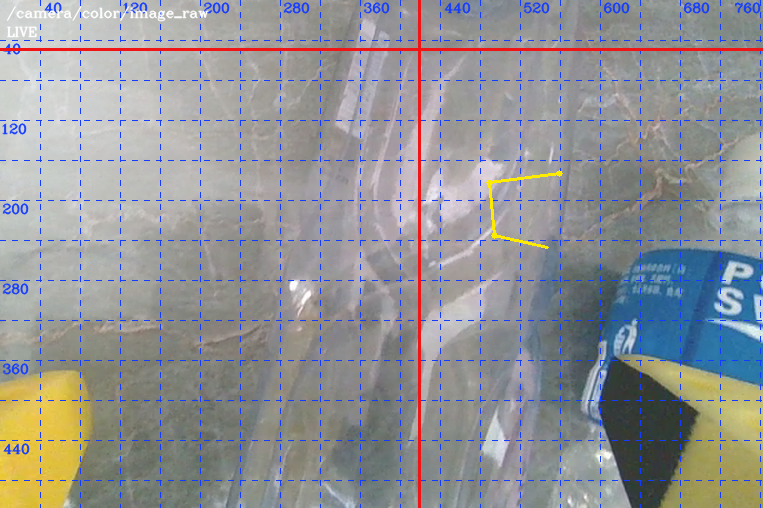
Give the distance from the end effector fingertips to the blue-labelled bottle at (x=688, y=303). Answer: approximately 8.2 cm
